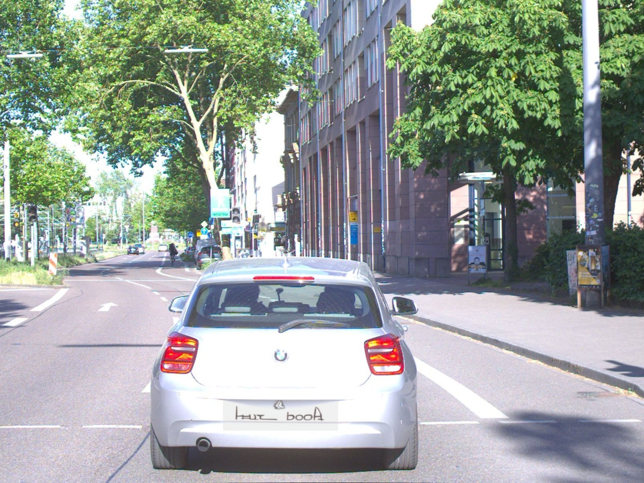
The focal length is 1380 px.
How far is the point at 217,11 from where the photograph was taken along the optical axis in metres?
77.5

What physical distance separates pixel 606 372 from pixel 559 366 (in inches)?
67.7

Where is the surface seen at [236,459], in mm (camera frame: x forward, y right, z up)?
(8229, -509, -1290)

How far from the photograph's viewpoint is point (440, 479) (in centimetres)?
926

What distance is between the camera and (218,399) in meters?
8.31

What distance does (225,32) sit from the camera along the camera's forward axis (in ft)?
238

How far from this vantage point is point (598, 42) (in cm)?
2764

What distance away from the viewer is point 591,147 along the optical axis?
2948 centimetres

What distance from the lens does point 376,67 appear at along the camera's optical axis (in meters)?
68.9

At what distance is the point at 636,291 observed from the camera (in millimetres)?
27127

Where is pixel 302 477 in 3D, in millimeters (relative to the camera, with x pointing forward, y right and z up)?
(9043, -125, -1537)

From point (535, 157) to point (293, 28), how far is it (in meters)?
38.6

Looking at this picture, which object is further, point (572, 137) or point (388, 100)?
point (388, 100)

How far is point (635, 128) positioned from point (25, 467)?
22.1 metres

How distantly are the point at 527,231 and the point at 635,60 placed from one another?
2253 cm

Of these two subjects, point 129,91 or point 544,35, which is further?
point 129,91

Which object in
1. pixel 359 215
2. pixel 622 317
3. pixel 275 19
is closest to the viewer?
pixel 622 317

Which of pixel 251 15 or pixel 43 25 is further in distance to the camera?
pixel 251 15

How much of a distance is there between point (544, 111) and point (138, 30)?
148ft

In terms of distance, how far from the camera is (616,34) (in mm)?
30494

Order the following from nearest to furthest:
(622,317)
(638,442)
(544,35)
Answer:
(638,442), (622,317), (544,35)

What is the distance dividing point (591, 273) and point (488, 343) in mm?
6386

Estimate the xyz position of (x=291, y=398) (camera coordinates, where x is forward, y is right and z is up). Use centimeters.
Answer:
(872, -19, -98)
